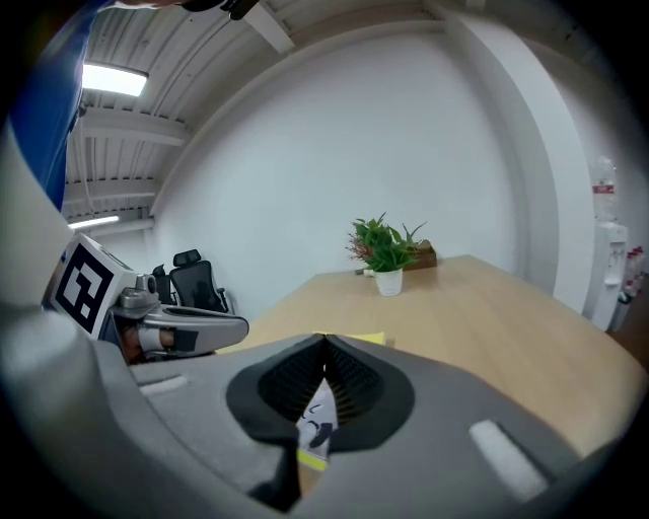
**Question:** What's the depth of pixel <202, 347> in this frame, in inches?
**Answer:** I'd estimate 4.1 inches.

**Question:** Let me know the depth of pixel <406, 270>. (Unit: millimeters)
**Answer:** It's about 725 millimeters away.

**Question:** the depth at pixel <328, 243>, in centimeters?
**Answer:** Maybe 102.2 centimeters.

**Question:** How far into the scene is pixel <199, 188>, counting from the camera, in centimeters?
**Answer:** That's 144.4 centimeters.

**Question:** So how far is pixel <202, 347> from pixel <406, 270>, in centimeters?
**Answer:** About 80.9 centimeters apart.

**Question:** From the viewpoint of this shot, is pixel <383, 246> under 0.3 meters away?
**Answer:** no

